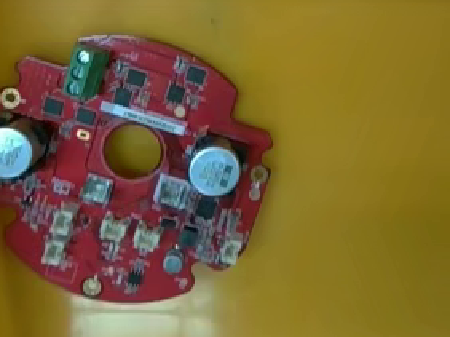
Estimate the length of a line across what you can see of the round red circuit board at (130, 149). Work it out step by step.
Real size ≈ 9.0 cm
Edge pixels: (94, 296), (157, 43)
Size in pixels = √((157 - 94)² + (296 - 43)²) = 261 px
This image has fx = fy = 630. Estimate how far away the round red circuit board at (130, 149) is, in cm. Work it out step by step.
Depth = focal length × real size / size in pixels = 630 × 9.0 / 261 = 21.7 cm
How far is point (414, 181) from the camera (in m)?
0.221
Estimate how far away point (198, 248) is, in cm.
21.5
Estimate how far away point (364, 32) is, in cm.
20.3
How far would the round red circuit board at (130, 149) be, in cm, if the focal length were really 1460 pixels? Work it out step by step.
Depth = focal length × real size / size in pixels = 1460 × 9.0 / 261 = 50.3 cm
